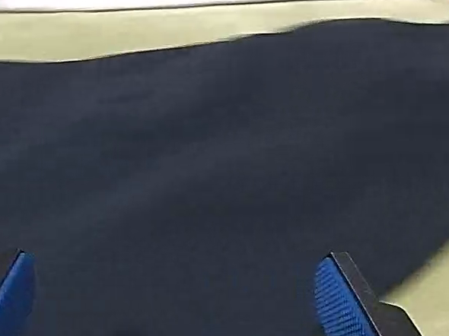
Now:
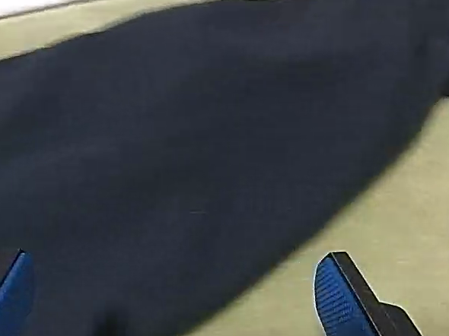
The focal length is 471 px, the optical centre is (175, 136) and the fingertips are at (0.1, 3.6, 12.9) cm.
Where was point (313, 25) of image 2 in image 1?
[447, 52]
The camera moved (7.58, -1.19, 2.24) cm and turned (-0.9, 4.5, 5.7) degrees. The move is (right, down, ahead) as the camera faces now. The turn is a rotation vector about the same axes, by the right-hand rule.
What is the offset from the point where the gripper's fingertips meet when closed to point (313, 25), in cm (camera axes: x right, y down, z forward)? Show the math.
In image 1: (447, 52)
Lens distortion: too large to triangulate
Estimated depth ≈ 25.0 cm
Right of the camera ≈ 7.7 cm
Down from the camera ≈ -6.2 cm
Offset = (right, down, depth) − fingertips = (7.7, -6.2, 25.0) − (0.1, 3.6, 12.9) = (7.6, -9.8, 12.1) cm
If I closed now, would that point be between the fingertips? no
